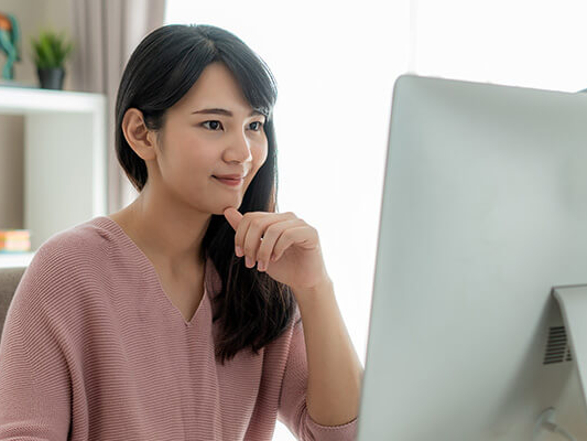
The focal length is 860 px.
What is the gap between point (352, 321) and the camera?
2.55 meters

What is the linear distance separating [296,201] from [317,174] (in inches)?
4.2

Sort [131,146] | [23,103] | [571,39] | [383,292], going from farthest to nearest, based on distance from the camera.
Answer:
[23,103], [571,39], [131,146], [383,292]

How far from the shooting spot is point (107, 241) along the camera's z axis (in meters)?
1.22

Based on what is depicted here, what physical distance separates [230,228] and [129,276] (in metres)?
0.21

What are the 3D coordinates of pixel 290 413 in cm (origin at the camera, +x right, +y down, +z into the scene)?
(-1, 30, 134)

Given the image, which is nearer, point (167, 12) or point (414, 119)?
point (414, 119)

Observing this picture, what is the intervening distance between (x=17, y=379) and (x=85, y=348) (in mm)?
110

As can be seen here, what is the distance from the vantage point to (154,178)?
1263 millimetres

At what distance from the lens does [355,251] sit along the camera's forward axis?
99.9 inches

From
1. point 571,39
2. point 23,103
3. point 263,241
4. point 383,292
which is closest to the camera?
point 383,292

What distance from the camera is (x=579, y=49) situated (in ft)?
7.15

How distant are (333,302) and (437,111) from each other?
0.53m

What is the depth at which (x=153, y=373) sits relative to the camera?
3.90 feet

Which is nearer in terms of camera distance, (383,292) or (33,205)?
(383,292)

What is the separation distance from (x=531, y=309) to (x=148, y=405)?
1.86ft

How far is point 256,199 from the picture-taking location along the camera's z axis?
1373mm

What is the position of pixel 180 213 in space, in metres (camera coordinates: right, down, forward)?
(-0.17, -0.01, 1.26)

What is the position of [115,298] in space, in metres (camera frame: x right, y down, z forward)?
(-0.25, 0.11, 1.18)

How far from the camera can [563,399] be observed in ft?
2.95

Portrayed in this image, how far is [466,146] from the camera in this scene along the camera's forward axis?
0.75 m

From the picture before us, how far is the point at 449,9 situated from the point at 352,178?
539 millimetres

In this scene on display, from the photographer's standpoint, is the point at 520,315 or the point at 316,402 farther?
the point at 316,402
